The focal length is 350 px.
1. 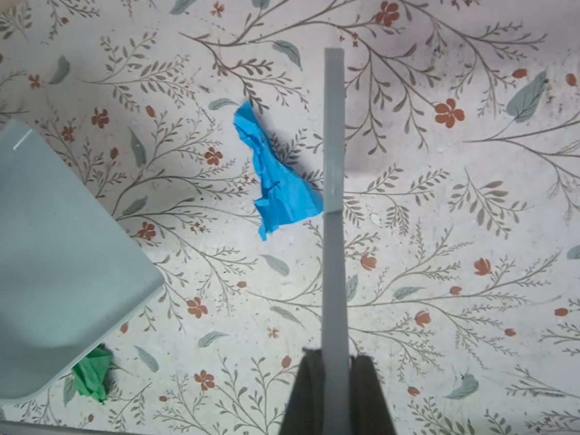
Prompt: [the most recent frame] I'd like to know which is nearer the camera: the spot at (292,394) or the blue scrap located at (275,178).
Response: The spot at (292,394).

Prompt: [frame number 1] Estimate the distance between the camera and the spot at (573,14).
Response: Approx. 18.0 centimetres.

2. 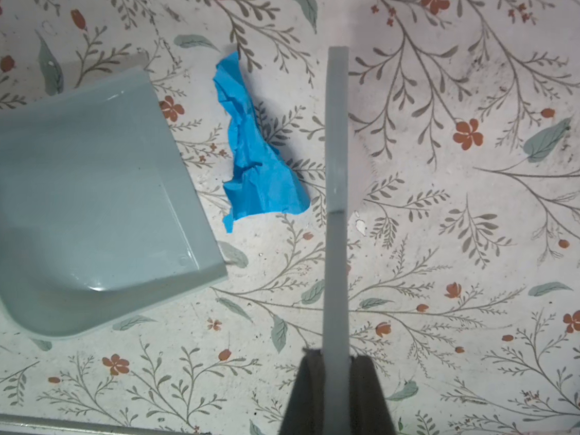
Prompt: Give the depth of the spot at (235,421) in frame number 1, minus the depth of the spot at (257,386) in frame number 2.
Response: 4.9 centimetres.

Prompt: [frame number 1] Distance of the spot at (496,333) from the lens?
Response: Approx. 24.1 centimetres.

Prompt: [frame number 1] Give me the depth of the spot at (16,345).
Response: Approx. 25.9 centimetres.

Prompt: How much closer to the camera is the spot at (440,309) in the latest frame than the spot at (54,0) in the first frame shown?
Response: 5.1 centimetres.

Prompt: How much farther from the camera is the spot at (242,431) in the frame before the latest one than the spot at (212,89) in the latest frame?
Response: 13.0 centimetres.

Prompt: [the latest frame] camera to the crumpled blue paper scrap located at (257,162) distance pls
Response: Approx. 21.2 centimetres.

